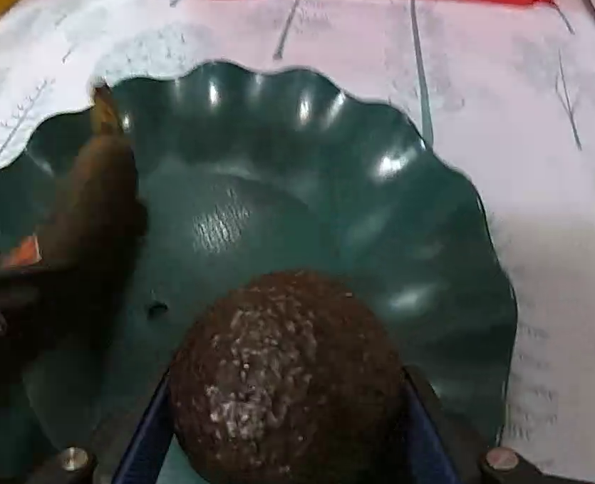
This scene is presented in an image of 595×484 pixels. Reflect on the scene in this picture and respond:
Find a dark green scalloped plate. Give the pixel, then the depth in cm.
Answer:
(320,111), 18.6 cm

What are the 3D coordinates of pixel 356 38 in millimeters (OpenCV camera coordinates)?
(38, -129, 253)

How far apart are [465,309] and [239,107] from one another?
5.21 inches

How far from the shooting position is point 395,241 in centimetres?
16.0

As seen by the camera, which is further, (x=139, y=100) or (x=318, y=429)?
(x=139, y=100)

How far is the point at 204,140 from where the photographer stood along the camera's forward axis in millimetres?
195

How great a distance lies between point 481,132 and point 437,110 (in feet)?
0.09

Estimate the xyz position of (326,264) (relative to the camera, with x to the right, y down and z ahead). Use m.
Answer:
(0.011, 0.009, 0.163)

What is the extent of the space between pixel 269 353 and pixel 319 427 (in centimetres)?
1.9

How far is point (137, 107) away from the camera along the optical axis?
197 mm

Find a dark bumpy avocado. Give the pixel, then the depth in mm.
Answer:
[291,389], 85 mm

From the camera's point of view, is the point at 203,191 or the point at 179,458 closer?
the point at 179,458

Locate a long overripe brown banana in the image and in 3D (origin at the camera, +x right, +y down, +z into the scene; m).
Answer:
(95,197), at (-0.073, -0.017, 0.145)

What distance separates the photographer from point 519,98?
0.719ft

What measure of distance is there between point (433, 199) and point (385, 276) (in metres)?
0.03

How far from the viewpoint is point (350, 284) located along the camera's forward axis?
0.16 meters

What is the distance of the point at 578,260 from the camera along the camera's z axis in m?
0.17

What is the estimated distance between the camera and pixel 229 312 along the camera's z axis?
10.1 centimetres

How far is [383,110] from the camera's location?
177 mm

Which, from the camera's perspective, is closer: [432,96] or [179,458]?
[179,458]
